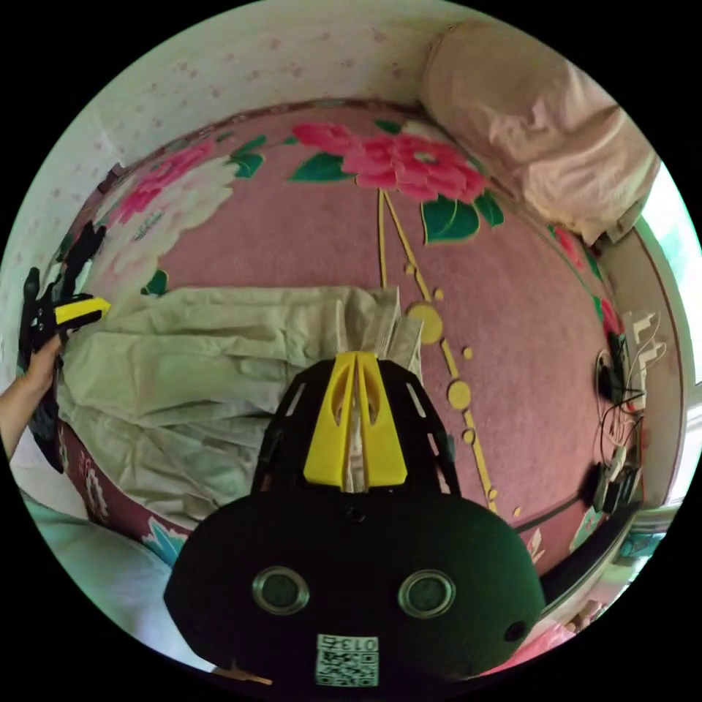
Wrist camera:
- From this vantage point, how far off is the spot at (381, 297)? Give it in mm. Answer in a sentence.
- I'd say 229 mm.
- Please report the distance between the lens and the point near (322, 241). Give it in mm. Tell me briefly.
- Looks like 283 mm.
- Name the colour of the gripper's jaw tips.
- The jaw tips are yellow.
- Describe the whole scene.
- A black gripper with yellow jaws reaches over a crumpled, light-coloured garment or cloth laid on a floral surface. A hand holds another black and yellow device at the left, and a covered bundle sits at the upper right. Cables and plugs lie near the window on the right.
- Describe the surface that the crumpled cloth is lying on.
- It is lying on a dusky pink fabric surface decorated with large flowers, green leaves and yellow dots and lines.
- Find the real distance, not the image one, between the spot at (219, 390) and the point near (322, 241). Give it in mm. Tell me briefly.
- Approximately 249 mm.
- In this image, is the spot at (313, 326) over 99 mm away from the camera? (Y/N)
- Y
